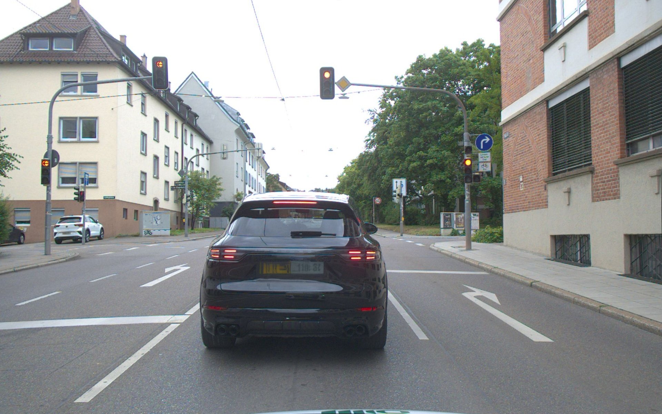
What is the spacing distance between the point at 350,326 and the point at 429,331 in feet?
5.55

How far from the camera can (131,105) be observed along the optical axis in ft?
130

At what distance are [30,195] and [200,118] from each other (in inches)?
1313

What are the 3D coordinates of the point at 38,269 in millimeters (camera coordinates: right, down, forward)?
(-8527, 1791, 15916)

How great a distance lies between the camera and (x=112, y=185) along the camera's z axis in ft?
121

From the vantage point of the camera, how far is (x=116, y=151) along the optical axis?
3700 cm

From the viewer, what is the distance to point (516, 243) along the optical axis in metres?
18.8

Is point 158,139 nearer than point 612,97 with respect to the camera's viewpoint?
No

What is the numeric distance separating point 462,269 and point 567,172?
3.92 meters

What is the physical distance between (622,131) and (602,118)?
2.97 ft

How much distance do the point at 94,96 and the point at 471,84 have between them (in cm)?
2682

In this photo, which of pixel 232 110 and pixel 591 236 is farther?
pixel 232 110

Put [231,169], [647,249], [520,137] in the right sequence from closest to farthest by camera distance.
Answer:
[647,249] → [520,137] → [231,169]

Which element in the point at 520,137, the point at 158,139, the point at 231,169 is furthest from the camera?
the point at 231,169

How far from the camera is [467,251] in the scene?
1859 centimetres

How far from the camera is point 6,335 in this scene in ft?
23.0

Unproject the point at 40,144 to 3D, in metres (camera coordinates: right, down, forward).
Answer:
(-19.59, -3.74, 36.83)

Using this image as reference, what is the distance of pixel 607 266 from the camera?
1285cm

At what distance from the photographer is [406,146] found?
1724 inches

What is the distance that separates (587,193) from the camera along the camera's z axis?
13791 millimetres

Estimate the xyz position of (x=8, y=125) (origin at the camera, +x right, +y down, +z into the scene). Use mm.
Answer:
(-21686, -4929, 36861)

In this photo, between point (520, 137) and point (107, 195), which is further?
point (107, 195)

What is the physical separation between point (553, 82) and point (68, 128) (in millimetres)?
35578
